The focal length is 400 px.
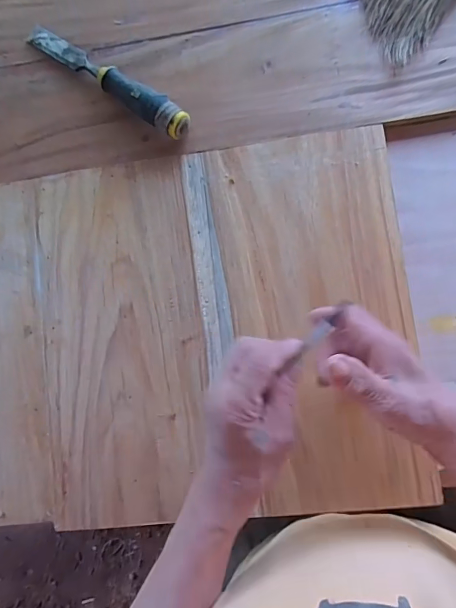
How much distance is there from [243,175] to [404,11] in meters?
0.26

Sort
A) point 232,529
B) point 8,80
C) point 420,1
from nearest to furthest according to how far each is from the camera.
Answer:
point 232,529 < point 420,1 < point 8,80

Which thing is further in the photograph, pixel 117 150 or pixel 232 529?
pixel 117 150

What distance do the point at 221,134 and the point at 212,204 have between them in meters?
0.09

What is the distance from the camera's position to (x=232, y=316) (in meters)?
0.45

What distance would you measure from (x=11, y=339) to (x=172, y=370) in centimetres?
20.2

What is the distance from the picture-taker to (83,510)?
44.7 cm

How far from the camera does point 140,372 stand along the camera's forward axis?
0.46 meters

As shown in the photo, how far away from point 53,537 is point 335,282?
131.3 cm

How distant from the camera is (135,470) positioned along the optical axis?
1.466 ft

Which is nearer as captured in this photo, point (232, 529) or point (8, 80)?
point (232, 529)

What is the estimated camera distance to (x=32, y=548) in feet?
4.14

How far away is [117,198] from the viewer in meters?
0.48

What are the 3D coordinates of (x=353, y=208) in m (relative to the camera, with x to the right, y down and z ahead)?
(0.142, -0.108, 0.450)

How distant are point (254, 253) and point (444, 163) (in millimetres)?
242

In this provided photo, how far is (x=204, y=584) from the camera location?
0.31 m

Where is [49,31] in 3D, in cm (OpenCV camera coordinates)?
(-22.9, -34.9, 51.0)

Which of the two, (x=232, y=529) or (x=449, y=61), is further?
(x=449, y=61)

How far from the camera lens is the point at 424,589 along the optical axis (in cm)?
25.1

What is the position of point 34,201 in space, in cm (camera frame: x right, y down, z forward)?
(-23.9, -12.6, 49.2)

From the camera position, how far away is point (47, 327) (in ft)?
1.56

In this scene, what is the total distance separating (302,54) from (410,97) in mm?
136

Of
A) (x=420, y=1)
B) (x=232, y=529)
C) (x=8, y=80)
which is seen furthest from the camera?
(x=8, y=80)
